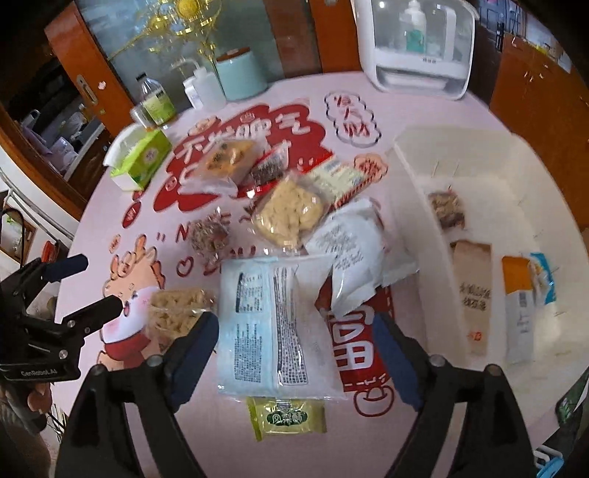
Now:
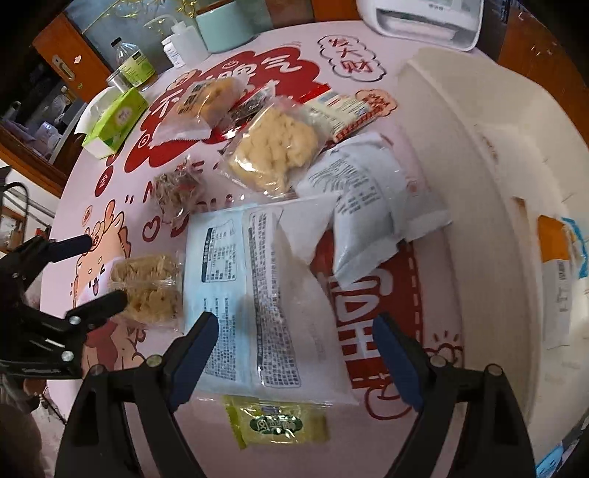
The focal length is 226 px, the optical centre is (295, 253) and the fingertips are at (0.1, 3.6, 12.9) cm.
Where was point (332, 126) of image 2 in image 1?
[334, 195]
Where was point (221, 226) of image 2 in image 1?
[250, 272]
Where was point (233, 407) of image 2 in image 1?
[254, 406]
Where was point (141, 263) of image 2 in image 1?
[181, 294]
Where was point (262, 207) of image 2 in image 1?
[283, 261]
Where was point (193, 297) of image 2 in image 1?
[228, 322]
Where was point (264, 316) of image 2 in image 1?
[284, 336]
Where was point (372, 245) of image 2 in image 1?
[358, 289]
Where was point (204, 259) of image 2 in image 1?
[237, 295]
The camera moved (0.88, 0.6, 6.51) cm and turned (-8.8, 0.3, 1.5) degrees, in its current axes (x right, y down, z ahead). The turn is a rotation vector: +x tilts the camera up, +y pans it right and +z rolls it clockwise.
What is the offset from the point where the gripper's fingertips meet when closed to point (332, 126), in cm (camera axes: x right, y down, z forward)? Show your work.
Same point in image 1: (334, 195)
Lens distortion: too large to triangulate
Depth ≈ 17.9 cm
Right of the camera ≈ 3.4 cm
Down from the camera ≈ -11.5 cm
Offset = (right, down, depth) - fingertips = (3.4, -11.5, 17.9) - (0.1, 3.6, 12.9) = (3.3, -15.1, 5.0) cm
Between the fingers? no
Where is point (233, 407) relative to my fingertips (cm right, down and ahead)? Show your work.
Same point in image 1: (254, 406)
Lens distortion: large, but it mostly cancels out here
Corrected for the turn = (254, 406) rotated by (8.8, -0.3, -1.5) degrees = (260, 361)
Disparity in y = 361 - 407 = -46 px
Pixels from centre = 361 - 253 = 108 px
Depth = (focal length · move down - pixels from centre · move ahead) / disparity = (226 · 0.6 - 108 · 6.51) / (-46) = (135.6 - 703.08) / (-46) = -567.48 / (-46) = 12.3 cm
Right of the camera ≈ -4.2 cm
Down from the camera ≈ 10.5 cm
Offset = (right, down, depth) - fingertips = (-4.2, 10.5, 12.3) - (0.1, 3.6, 12.9) = (-4.3, 6.9, -0.6) cm
Between the fingers? no
